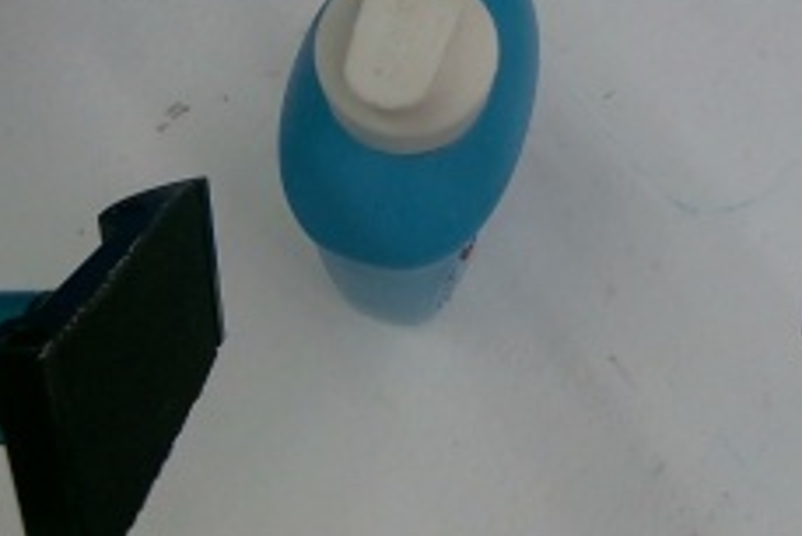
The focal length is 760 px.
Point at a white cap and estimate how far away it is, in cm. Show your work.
Location: (404, 33)
Edge pixels: (321, 31), (487, 86)
Apparent size = sqrt((487 - 321)**2 + (86 - 31)**2) = 175 px
Physical size ~ 3.1 cm
Distance from the camera = focal length * physical size / apparent size = 760 * 3.1 / 175 = 13.5 cm
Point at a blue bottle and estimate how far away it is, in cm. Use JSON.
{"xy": [411, 92], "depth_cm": 12.5}
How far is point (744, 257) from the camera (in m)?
0.32
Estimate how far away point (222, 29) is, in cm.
33.8
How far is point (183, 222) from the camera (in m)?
0.09
